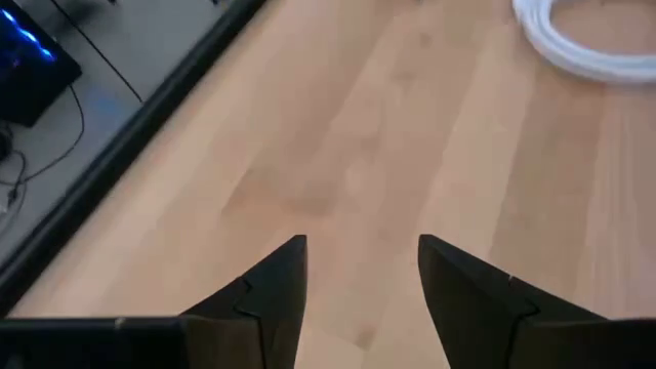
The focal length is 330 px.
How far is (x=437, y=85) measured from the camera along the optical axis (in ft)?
0.923

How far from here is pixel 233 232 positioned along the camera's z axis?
247mm

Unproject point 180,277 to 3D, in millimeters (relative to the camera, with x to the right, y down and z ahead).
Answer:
(-107, 64, 236)

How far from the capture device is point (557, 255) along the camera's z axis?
19.7 cm

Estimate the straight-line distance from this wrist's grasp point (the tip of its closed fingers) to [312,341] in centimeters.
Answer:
11.8

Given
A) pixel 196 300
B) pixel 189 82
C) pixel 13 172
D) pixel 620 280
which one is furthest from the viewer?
pixel 13 172

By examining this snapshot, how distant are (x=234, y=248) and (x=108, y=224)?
11.9 cm

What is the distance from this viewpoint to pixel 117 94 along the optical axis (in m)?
1.802

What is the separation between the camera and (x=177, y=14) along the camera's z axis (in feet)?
6.934

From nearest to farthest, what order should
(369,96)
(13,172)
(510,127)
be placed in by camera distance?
1. (510,127)
2. (369,96)
3. (13,172)

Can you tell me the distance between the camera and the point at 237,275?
0.229 metres

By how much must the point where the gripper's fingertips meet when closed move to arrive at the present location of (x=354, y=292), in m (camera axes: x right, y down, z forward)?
(0.005, 0.047, 0.099)

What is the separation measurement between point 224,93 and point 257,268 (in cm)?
28.5

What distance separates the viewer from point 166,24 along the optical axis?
2.082m

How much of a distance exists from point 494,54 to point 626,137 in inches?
4.66

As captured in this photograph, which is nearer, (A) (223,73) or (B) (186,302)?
(B) (186,302)

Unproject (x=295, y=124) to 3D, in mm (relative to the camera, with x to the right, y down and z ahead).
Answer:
(-30, -55, 289)

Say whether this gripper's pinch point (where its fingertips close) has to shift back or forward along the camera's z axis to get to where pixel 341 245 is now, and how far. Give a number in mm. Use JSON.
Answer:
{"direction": "forward", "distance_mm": 116}

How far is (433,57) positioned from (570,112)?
118mm

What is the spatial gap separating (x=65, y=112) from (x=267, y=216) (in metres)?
2.160

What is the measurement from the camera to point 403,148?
25.6 cm

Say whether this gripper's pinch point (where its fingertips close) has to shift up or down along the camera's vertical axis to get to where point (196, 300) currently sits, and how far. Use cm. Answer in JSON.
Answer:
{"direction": "down", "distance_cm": 5.8}

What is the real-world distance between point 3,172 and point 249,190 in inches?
82.90

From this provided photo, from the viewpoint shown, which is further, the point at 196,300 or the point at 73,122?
the point at 73,122

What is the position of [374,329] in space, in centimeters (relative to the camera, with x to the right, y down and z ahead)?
(2.6, 8.4, 19.6)

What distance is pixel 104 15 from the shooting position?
230.0 cm

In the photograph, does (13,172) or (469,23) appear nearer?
(469,23)
